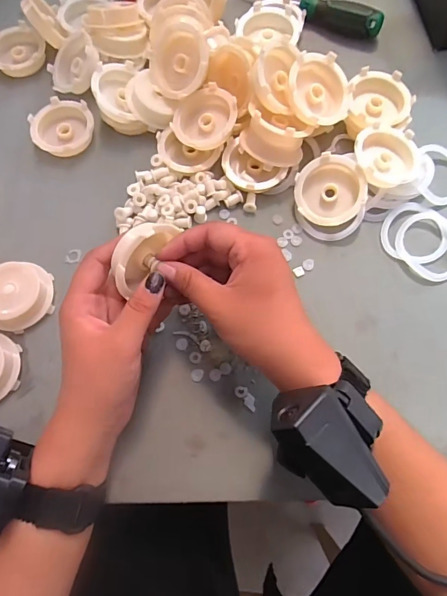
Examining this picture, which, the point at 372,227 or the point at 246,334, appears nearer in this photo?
the point at 246,334

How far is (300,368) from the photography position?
233 millimetres

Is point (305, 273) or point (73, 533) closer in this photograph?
point (73, 533)

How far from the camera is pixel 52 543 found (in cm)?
24.0

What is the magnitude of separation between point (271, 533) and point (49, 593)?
0.69m

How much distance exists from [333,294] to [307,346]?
107 millimetres

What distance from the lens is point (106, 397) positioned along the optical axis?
0.25 m

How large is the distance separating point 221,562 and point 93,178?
1.256 feet

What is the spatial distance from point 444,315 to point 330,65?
226 mm

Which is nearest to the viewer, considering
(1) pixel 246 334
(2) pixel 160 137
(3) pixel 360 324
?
(1) pixel 246 334

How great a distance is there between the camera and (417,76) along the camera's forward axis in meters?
0.40

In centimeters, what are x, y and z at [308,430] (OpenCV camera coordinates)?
(4.0, 6.3, 19.2)

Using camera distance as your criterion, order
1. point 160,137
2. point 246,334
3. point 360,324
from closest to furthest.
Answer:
point 246,334 → point 360,324 → point 160,137

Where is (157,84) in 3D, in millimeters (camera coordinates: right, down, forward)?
(-60, -194, 367)

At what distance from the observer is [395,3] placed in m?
0.42

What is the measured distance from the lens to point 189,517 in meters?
0.39

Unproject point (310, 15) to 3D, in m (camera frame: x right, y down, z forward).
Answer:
(0.091, -0.294, 0.419)

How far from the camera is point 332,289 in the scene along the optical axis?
33.3 cm

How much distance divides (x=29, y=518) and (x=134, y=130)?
0.32 meters

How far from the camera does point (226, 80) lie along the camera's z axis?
371 millimetres

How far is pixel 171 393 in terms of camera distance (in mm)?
311

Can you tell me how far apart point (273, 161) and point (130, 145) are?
0.472 ft

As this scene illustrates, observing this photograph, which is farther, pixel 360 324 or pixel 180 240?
pixel 360 324
